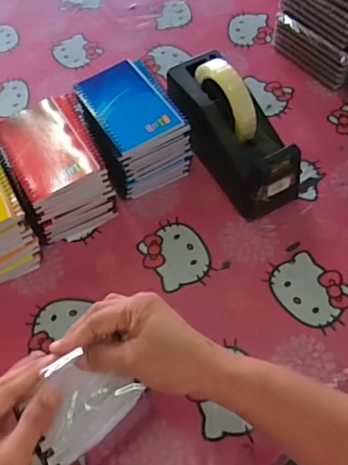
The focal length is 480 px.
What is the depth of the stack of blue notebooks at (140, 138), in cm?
61.8
